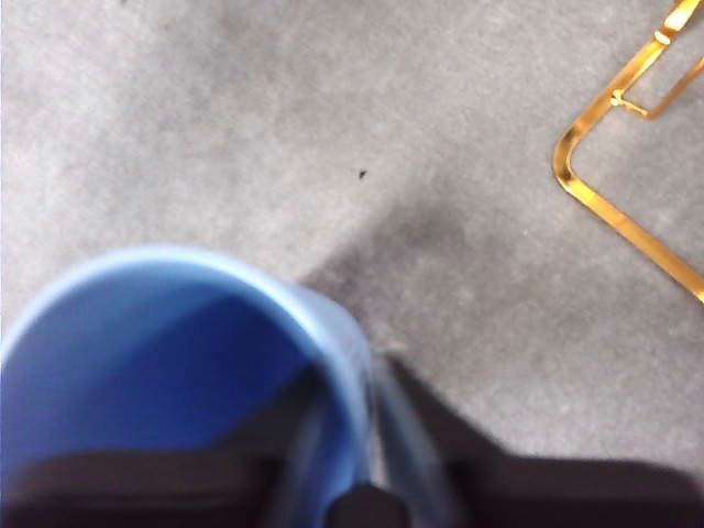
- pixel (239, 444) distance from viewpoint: 8.1 cm.
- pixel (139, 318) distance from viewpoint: 14.3 cm.
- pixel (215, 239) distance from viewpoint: 21.3 cm.
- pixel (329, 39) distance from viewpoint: 20.4 cm.
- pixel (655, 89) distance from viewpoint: 17.3 cm.
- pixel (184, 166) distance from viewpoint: 21.8 cm.
